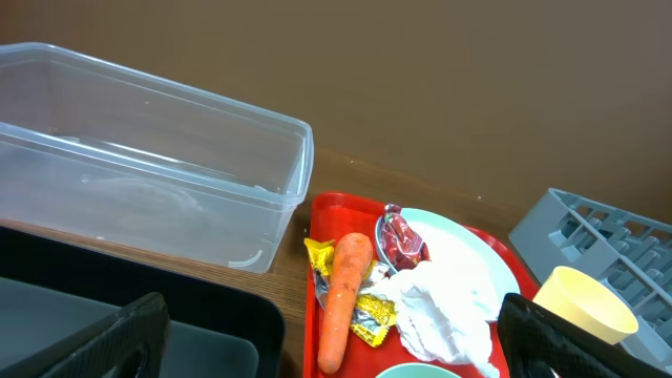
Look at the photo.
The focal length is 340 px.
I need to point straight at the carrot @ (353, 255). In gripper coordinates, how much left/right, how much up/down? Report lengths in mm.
17 mm to the right, 131 mm down
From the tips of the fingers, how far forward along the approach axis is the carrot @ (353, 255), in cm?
around 19.9 cm
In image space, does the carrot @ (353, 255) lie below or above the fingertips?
above
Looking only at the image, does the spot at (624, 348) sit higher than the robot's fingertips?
no
